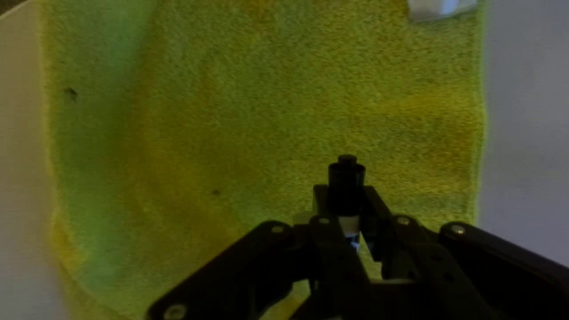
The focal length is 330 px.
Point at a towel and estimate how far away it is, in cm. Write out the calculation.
Pixel: (212, 96)
Edge pixels: (49, 160), (479, 155)
Span in pixels = √((479 - 49)² + (160 - 155)²) = 430 px
Physical span ≈ 27.9 cm
Distance = focal length × physical span / span in pixels = 330 × 27.9 / 430 = 21.4 cm
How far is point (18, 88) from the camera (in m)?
0.21
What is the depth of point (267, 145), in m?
0.21
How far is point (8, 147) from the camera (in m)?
0.22
